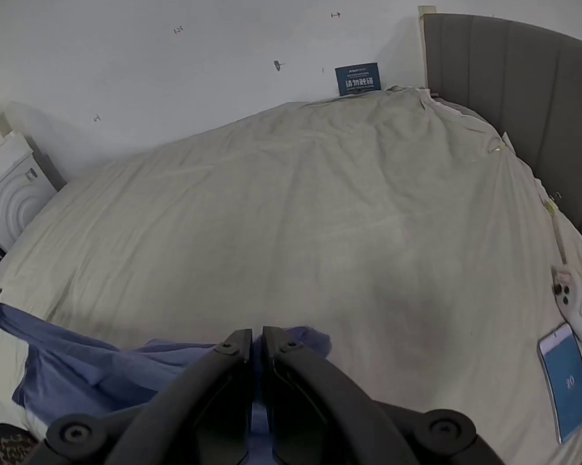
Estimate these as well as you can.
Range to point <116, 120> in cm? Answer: 99.0 centimeters
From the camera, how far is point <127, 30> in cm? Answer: 68.0 centimeters
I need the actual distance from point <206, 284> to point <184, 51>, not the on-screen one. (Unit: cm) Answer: 96.6 centimeters
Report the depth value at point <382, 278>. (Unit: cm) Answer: 32.6 centimeters
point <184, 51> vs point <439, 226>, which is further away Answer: Point <184, 51>
